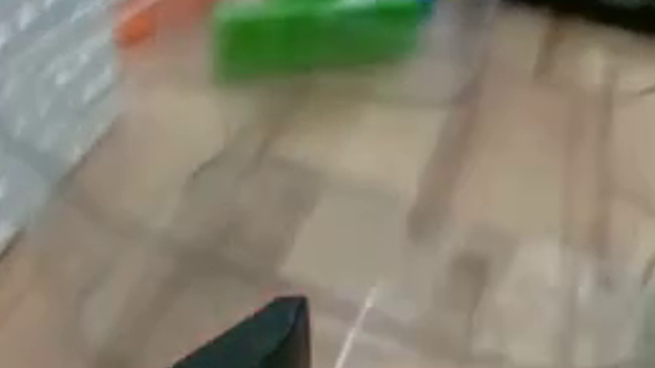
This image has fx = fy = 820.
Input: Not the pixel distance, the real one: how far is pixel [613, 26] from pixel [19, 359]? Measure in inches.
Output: 17.8
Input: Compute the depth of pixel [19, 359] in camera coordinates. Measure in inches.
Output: 12.6
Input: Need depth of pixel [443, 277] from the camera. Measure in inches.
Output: 14.5
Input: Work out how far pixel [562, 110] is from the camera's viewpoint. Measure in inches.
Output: 19.2
